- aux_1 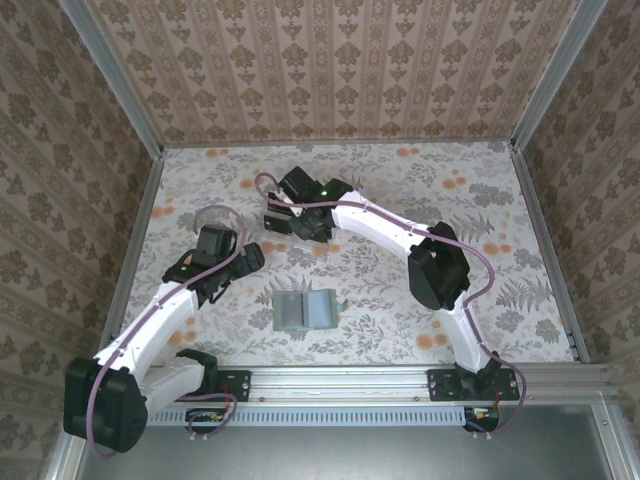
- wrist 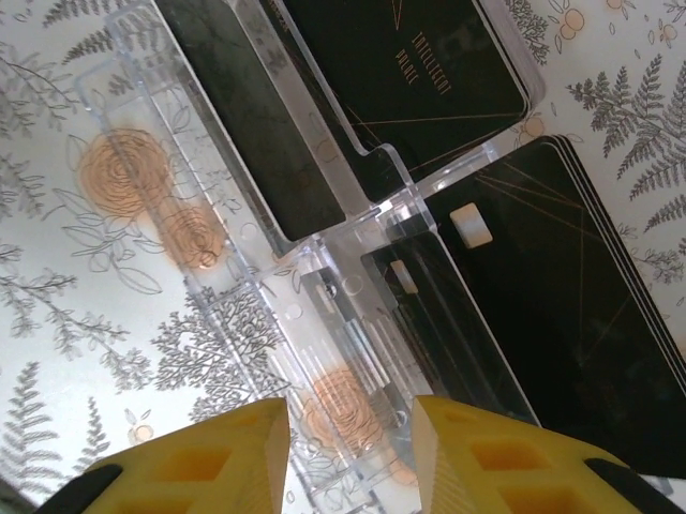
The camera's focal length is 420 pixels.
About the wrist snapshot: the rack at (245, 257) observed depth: 7.5 in.
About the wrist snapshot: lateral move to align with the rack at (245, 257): 1.8 in left.
